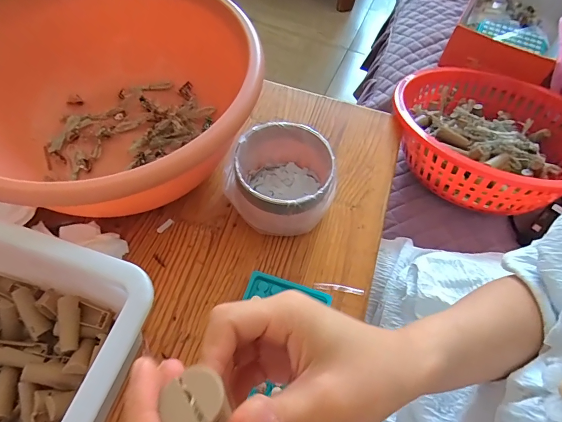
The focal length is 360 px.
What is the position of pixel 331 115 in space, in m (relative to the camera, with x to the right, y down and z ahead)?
(0.079, -0.148, 0.564)

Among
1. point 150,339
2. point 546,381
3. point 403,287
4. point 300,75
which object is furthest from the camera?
point 300,75

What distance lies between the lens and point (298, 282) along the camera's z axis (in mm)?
427

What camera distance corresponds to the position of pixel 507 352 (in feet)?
0.80

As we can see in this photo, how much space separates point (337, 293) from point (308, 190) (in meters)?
0.13

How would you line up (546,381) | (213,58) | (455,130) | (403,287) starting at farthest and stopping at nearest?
(455,130), (213,58), (403,287), (546,381)

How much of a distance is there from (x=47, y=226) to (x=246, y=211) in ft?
0.75

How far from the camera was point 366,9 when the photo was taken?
66.63 inches

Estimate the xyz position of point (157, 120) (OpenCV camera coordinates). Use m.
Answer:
(-0.170, -0.124, 0.498)

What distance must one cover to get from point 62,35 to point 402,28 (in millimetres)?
730

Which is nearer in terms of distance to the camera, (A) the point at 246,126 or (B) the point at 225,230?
(B) the point at 225,230

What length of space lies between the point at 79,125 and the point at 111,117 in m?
0.04

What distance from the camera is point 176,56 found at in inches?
20.22

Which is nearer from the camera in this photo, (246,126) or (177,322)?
(177,322)

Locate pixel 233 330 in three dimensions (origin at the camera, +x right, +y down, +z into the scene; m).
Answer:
(-0.021, 0.054, 0.165)

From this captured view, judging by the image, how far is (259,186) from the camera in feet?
1.54

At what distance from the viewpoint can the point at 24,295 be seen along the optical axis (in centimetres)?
35.6

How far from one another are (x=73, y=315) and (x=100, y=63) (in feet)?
1.18

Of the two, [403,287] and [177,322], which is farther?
[403,287]

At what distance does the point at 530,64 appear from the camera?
65.9 cm

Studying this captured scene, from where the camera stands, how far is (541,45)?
71.3 cm

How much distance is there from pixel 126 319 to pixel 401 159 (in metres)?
0.54

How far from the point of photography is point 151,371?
0.13 meters
